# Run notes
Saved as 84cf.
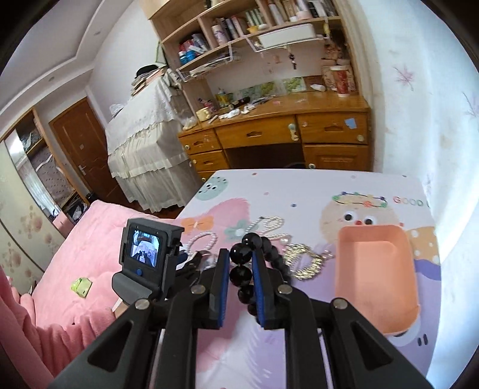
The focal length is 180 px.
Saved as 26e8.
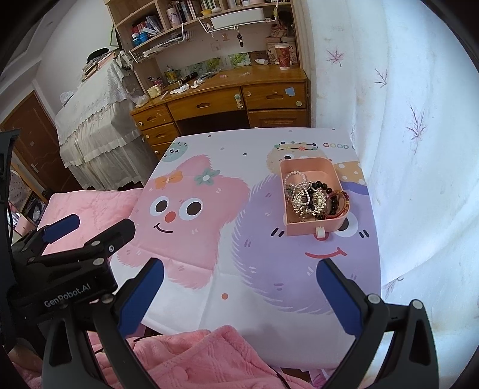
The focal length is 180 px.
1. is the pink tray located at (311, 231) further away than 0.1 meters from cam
Yes.
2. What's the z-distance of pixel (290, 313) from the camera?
About 0.271 meters.
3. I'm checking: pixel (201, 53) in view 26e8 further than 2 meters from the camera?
No.
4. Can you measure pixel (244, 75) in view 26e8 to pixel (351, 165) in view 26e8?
About 0.817 meters.
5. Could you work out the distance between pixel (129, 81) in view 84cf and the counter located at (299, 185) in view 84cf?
About 2.471 meters.
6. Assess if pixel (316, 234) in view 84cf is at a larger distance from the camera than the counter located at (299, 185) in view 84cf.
No.
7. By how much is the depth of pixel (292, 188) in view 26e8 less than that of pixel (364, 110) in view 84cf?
0.161 meters.
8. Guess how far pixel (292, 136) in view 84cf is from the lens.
About 0.825 meters.
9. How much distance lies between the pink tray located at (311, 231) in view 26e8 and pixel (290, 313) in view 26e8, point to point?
About 0.162 meters.
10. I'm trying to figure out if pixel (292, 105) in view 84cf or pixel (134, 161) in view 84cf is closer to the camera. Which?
Pixel (292, 105) in view 84cf.
